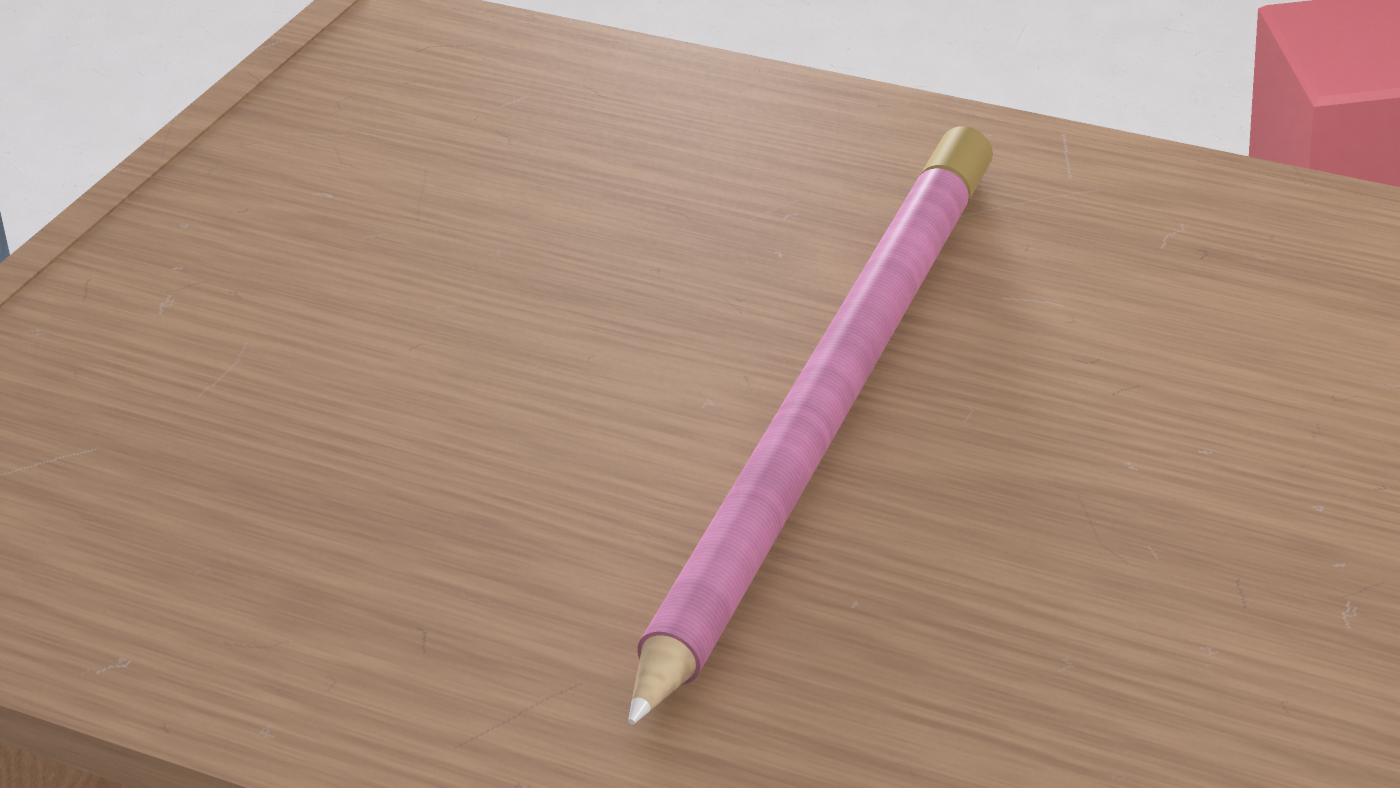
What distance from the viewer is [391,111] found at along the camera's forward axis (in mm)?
461

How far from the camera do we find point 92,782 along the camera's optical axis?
18.60 inches

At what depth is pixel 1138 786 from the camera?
0.334 metres

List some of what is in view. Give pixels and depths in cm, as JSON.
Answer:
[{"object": "pen", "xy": [805, 424], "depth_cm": 37.9}]

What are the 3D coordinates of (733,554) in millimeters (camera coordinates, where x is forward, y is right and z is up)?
(359, 4, -19)

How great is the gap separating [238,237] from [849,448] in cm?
10.3

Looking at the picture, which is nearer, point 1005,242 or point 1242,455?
point 1242,455

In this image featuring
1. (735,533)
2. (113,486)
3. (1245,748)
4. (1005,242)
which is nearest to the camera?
(1245,748)

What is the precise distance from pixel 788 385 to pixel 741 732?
6.7 centimetres

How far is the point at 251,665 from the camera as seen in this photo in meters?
0.358

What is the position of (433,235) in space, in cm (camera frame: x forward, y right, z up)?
(43.3, -3.8, 2.3)

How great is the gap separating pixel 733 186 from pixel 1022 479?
0.081 m

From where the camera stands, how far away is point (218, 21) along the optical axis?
3428mm

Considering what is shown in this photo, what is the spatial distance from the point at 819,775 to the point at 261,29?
314.4cm

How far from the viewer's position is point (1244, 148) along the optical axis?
309.3 cm

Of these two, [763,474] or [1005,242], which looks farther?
[1005,242]

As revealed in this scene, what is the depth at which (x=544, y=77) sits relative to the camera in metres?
0.467

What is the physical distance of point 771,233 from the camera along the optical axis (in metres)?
0.428
